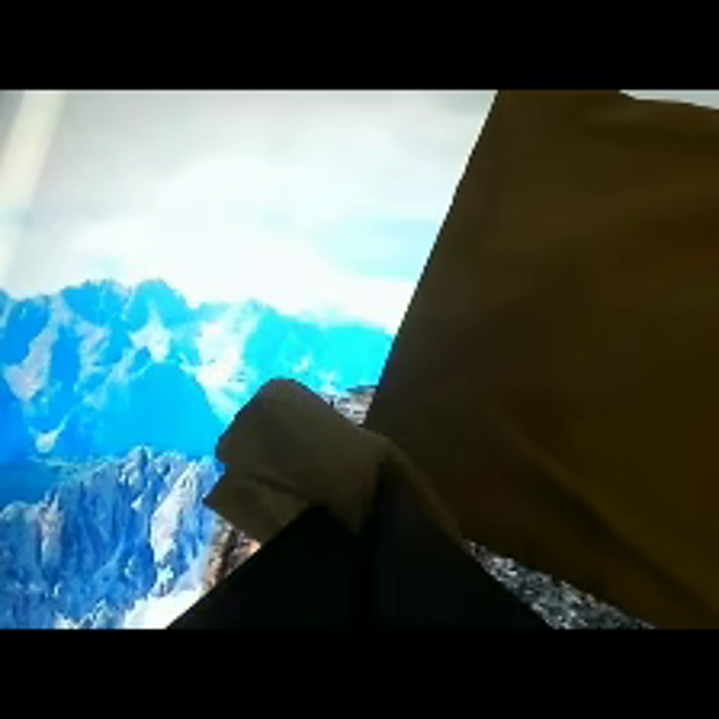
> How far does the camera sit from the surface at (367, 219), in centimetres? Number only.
44
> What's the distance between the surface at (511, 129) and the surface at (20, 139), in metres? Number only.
0.31
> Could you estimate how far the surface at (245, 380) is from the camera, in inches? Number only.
17
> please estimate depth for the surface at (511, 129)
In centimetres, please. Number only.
43
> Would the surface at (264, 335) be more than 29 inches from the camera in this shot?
No.
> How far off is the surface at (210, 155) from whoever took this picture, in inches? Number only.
18
